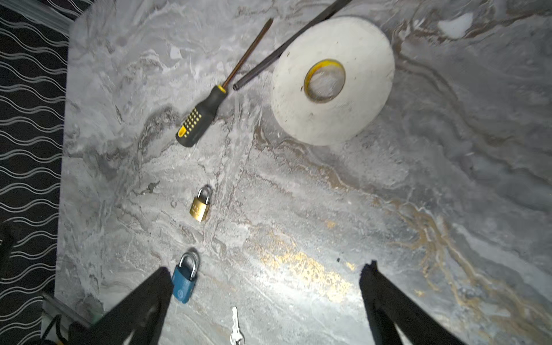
The spot at pixel (314,123) is at a depth of 19.7 cm.
The segment joining the spot at pixel (291,79) and the spot at pixel (300,322) has a length of 24.4 cm.
Of the spot at pixel (368,130) and the spot at pixel (200,123), the more distant from the viewpoint is the spot at pixel (200,123).
The z-distance from the camera to the spot at pixel (483,72) is 14.7 cm.
